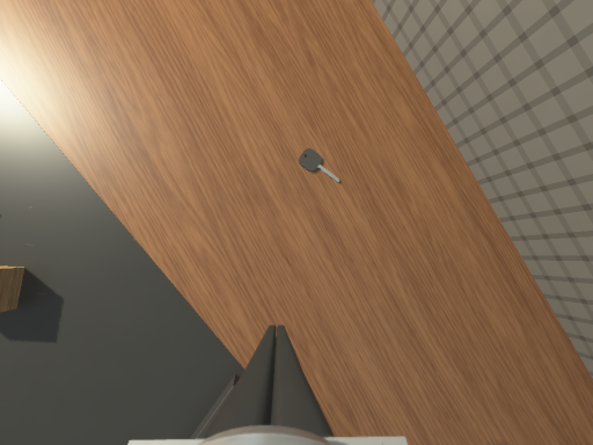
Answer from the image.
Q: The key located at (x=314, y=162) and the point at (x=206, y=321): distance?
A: 231 mm
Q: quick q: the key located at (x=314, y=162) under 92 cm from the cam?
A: Yes
